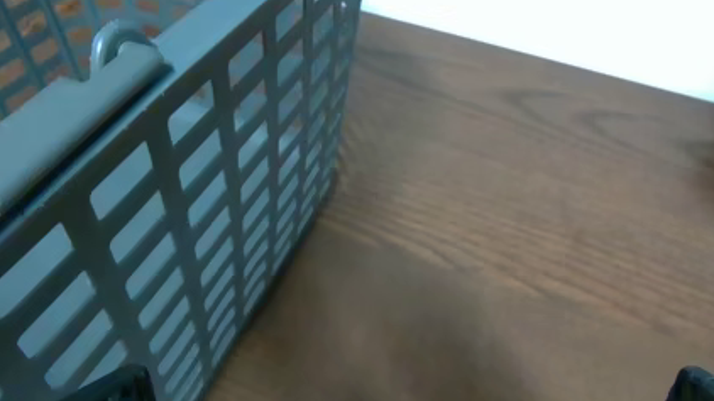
Question: is the point at 236,219 closer than 21 centimetres to the camera
[A] No
[B] Yes
Answer: A

Question: The point at 571,234 and the point at 391,80: distance?
[A] 78.9 centimetres
[B] 14.5 centimetres
[C] 25.5 centimetres
[D] 44.8 centimetres
Answer: C

Question: please estimate depth for the point at 527,214
[A] 47.5 centimetres
[B] 29.2 centimetres
[C] 11.0 centimetres
[D] 17.9 centimetres
Answer: A

